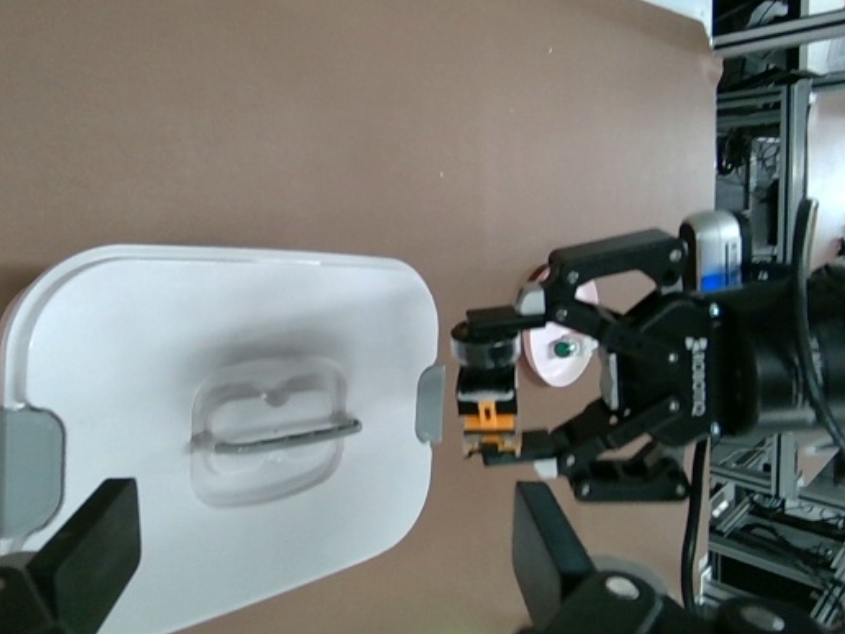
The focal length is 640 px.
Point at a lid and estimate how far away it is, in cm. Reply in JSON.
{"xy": [246, 382], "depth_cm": 41.6}
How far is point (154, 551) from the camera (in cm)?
37.6
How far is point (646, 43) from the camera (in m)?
1.072
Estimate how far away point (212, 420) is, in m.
0.398
